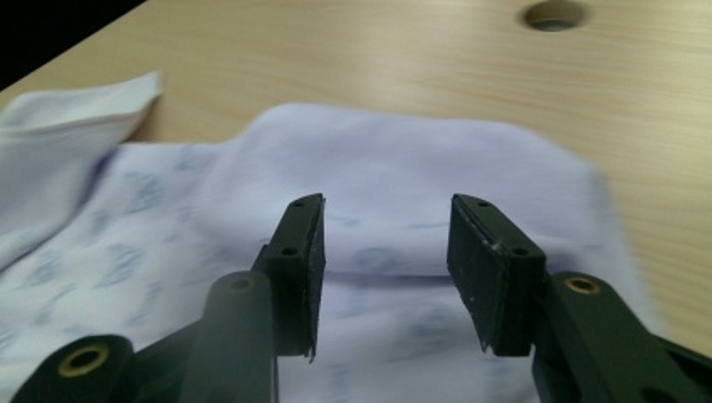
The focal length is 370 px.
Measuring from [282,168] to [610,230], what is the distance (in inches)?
7.06

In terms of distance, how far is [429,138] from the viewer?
8.86 inches

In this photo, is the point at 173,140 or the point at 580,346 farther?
the point at 173,140

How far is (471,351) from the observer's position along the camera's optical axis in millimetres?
155

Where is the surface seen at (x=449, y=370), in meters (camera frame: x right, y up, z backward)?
(0.039, -0.071, -0.153)

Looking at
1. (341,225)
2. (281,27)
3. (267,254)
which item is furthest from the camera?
(281,27)

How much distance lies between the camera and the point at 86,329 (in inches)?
7.72

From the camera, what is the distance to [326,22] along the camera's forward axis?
366mm

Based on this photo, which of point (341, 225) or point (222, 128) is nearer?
point (341, 225)

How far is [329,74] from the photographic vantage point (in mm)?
306

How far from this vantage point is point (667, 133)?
19.8 centimetres

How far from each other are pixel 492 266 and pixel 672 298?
0.426 ft

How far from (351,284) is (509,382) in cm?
8.1

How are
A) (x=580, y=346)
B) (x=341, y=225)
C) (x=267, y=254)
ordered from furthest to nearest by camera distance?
(x=341, y=225) → (x=267, y=254) → (x=580, y=346)

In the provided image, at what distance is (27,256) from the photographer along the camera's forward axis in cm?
24.5

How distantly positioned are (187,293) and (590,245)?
0.675ft

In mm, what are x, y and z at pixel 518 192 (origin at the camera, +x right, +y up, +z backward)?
(87, 5, -195)

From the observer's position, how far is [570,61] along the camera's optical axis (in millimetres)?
251

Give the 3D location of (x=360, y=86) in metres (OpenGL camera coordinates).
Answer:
(0.004, 0.090, -0.286)

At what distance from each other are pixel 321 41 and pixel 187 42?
0.572 feet

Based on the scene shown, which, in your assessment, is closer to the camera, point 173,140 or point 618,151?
point 618,151

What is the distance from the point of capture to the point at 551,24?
0.285m

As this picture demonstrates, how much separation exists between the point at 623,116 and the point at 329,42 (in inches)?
9.52
